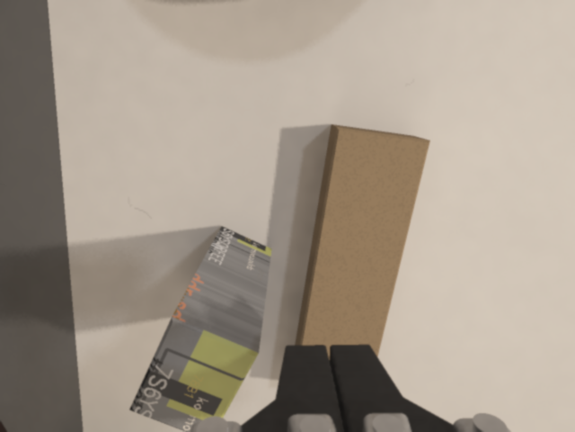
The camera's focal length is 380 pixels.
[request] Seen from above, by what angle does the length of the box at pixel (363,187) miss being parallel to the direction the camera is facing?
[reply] approx. 6 deg
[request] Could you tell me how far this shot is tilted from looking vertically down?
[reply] approx. 17 deg
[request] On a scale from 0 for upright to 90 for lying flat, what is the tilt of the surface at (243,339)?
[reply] approx. 0 deg
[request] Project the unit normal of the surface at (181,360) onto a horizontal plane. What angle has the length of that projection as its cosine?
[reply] approx. 90 deg
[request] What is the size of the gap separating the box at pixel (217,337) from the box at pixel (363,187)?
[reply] approx. 1.6 centimetres
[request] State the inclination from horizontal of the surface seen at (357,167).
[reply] approx. 0 deg
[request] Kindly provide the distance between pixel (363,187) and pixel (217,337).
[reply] approx. 7.1 centimetres
